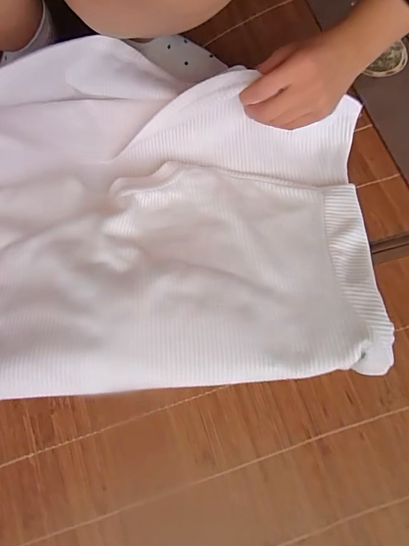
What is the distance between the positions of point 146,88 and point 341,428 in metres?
0.416

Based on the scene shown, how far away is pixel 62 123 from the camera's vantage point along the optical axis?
378 mm

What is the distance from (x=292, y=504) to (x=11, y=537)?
0.270 m

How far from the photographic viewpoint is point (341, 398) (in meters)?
0.401

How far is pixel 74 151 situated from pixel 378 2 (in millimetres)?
337

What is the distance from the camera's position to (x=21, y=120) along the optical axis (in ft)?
1.140

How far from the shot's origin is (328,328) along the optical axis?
377mm

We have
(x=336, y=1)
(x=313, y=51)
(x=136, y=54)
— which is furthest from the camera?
(x=336, y=1)

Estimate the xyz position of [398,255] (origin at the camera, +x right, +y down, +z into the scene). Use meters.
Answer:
(0.211, -0.024, 0.439)

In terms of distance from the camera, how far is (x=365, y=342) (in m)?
0.369

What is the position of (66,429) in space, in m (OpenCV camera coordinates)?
(-0.141, 0.153, 0.338)

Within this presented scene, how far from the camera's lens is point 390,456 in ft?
1.317

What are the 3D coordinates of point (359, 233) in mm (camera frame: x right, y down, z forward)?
(161, -47, 411)

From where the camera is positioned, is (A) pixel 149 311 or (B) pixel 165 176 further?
(B) pixel 165 176

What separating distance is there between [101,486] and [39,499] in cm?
6.1

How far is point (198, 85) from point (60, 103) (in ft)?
0.531

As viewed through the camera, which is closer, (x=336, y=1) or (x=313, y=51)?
(x=313, y=51)

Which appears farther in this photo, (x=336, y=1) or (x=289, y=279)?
(x=336, y=1)

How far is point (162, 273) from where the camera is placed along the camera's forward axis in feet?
1.169

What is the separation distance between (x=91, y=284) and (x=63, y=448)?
0.530 feet

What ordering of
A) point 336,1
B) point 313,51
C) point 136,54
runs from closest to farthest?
point 313,51, point 136,54, point 336,1

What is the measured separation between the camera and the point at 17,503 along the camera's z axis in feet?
1.072

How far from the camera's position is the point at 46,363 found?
0.315 metres
